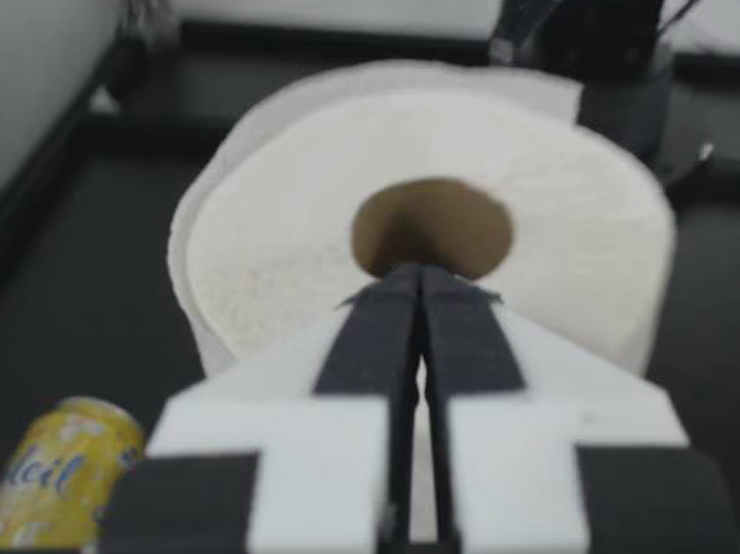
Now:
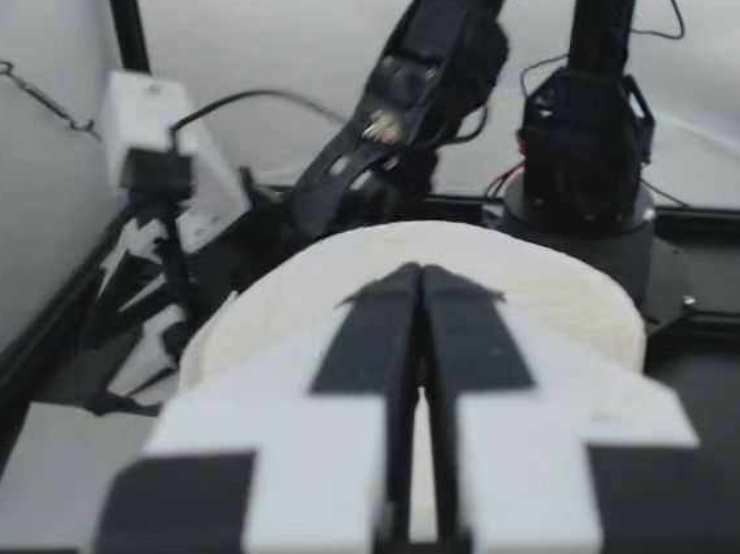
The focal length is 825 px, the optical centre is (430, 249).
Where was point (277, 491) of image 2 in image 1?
on the gripper
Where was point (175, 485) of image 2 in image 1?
on the gripper
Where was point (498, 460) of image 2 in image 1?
on the gripper
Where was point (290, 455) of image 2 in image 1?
on the gripper
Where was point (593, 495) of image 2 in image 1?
on the gripper
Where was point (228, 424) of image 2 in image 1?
on the gripper
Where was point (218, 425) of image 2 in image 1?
on the gripper
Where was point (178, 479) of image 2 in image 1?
on the gripper
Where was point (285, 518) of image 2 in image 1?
on the gripper
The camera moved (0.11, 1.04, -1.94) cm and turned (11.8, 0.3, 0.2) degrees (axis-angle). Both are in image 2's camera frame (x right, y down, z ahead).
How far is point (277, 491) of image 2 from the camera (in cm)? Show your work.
Match in image 1: it moves with the camera, so can't triangulate
Estimated depth ≈ 5.8 cm
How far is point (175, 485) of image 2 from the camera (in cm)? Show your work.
Match in image 1: it moves with the camera, so can't triangulate
Estimated depth ≈ 5.9 cm
